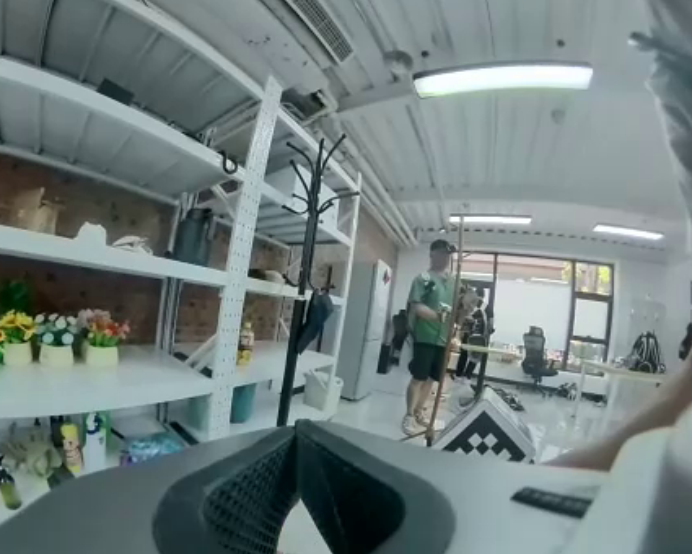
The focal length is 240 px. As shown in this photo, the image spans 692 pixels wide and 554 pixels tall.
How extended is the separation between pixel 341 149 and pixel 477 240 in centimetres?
406.3

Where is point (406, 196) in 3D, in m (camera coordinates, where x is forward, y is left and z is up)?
(3.869, -0.952, 1.256)

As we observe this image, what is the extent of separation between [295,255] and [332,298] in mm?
696

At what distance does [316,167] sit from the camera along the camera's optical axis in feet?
3.751

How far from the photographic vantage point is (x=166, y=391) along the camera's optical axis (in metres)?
0.626

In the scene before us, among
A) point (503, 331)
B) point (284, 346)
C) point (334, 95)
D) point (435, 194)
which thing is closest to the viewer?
point (284, 346)

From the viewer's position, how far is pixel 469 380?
4235 mm

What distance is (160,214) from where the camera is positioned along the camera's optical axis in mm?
1140

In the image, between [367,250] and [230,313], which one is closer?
[230,313]

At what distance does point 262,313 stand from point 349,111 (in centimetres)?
195.5

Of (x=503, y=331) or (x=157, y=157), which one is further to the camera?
(x=503, y=331)

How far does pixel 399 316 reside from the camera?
533.1 centimetres

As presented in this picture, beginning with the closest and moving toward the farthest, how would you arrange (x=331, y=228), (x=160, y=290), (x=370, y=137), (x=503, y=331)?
(x=160, y=290) → (x=331, y=228) → (x=370, y=137) → (x=503, y=331)

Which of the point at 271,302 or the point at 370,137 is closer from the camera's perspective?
the point at 271,302

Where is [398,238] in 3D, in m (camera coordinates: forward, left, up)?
(5.074, -1.056, 0.776)

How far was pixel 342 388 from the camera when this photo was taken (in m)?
2.457

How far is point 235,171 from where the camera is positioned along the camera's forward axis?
84.3 cm

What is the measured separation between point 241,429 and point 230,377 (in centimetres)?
54.2

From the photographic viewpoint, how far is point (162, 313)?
43.03 inches

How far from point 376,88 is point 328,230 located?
1511mm

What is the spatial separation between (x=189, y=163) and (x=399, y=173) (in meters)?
3.144

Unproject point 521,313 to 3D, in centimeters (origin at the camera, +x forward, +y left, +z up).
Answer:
(482.9, -374.3, -66.6)

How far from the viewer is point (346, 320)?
258.9cm
